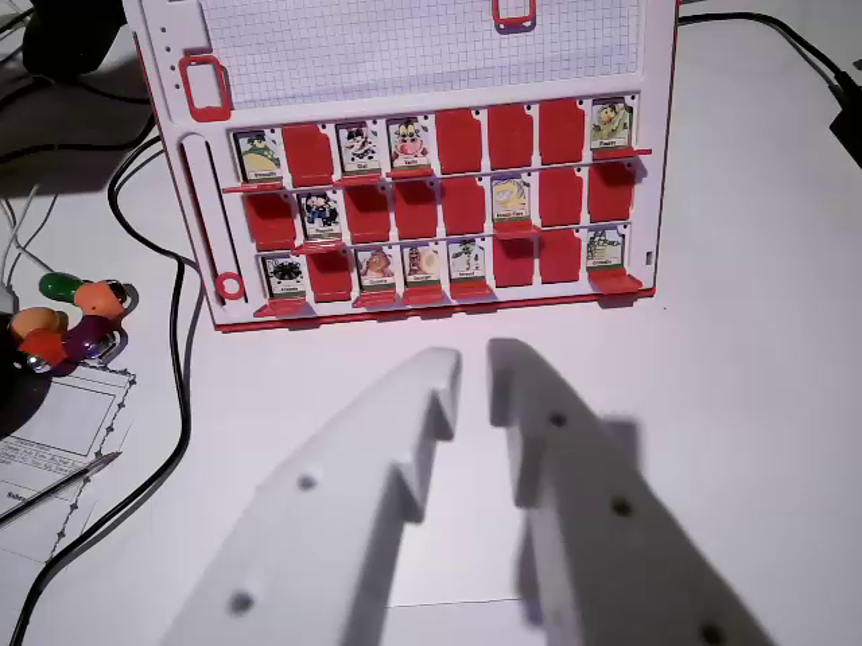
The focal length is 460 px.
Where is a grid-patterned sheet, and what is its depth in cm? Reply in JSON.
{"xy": [286, 50], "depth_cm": 26.9}
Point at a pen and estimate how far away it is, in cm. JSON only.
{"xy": [100, 463], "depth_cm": 30.0}
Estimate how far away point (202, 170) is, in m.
0.29
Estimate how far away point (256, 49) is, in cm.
26.8
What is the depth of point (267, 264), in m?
0.31
